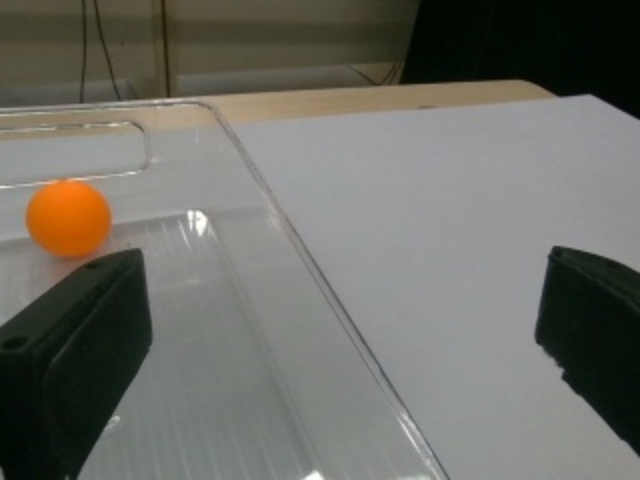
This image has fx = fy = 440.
Q1. Quick check: width of the orange ping-pong ball at column 69, row 213? Answer in a sentence.
A1. The real-world width of the orange ping-pong ball at column 69, row 213 is close to 0.041m.

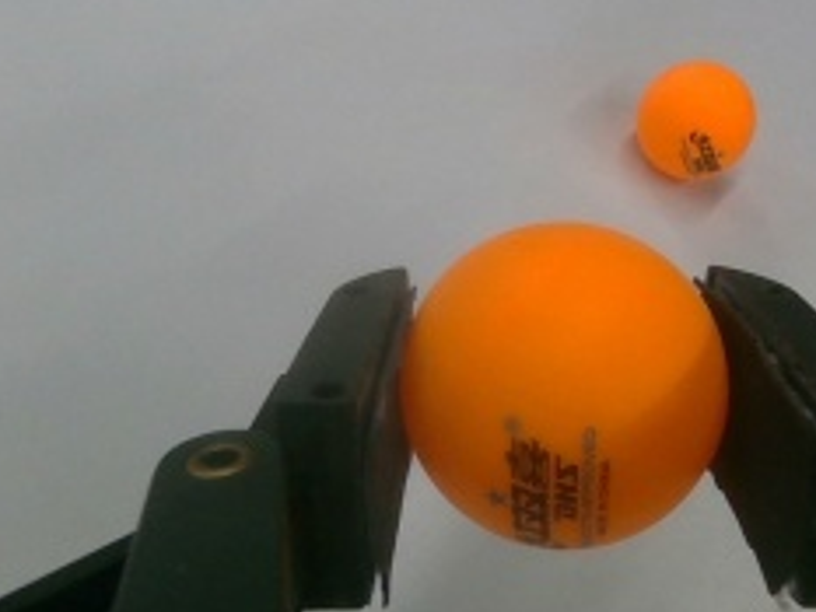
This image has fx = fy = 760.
Q2. Quick check: width of the ball at column 562, row 361? Answer in a sentence.
A2. The real-world width of the ball at column 562, row 361 is close to 0.035m.

